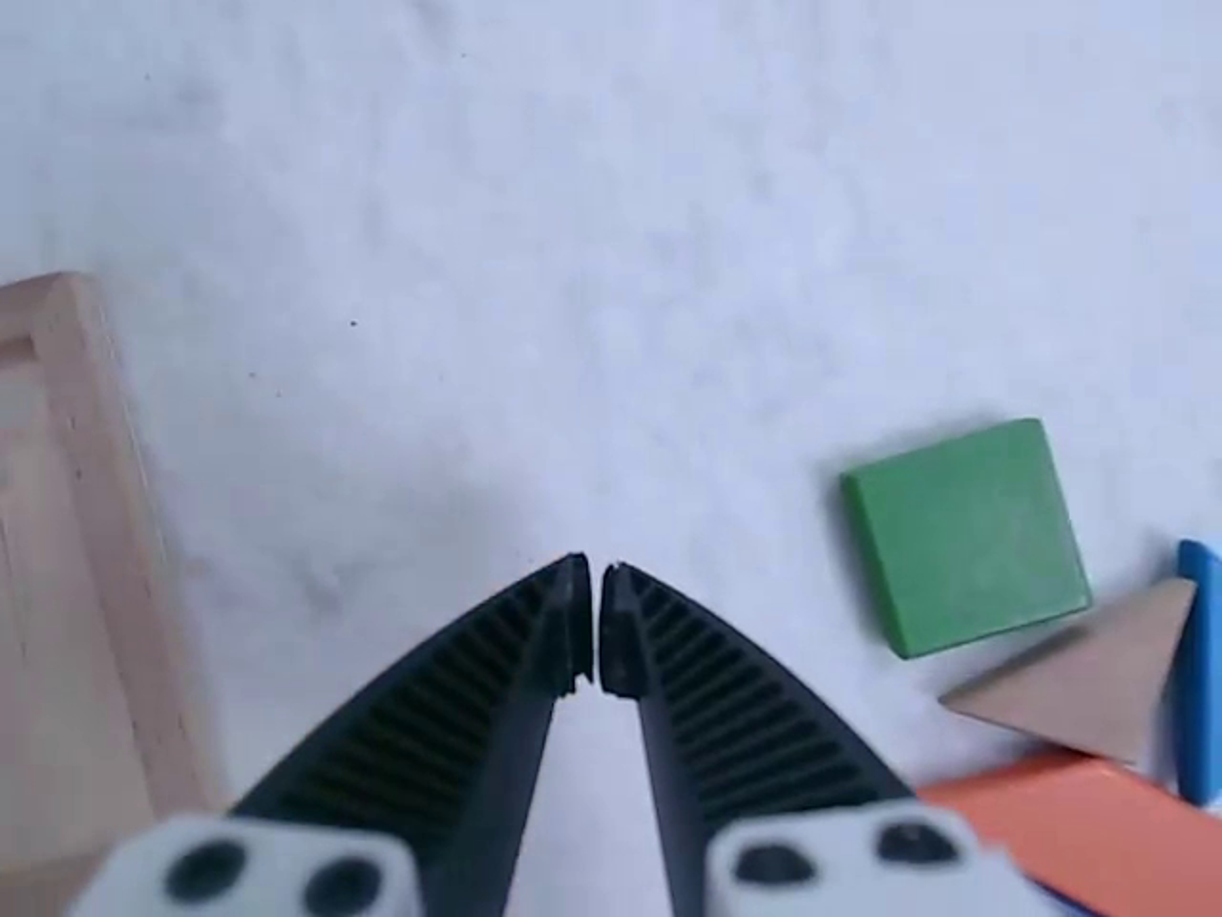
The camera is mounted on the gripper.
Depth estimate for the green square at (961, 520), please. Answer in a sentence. In this image, the depth of the green square at (961, 520) is roughly 16.3 cm.
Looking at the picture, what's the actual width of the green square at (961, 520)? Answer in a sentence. The physical width of the green square at (961, 520) comes out to 3.8 cm.
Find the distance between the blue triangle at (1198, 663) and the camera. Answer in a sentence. From the viewpoint of this photo, the blue triangle at (1198, 663) is 16.6 cm away.
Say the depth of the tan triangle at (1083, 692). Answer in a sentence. In this image, the depth of the tan triangle at (1083, 692) is roughly 16.5 cm.
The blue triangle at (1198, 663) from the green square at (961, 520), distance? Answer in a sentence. The distance separating the blue triangle at (1198, 663) and the green square at (961, 520) is roughly 5.4 cm.
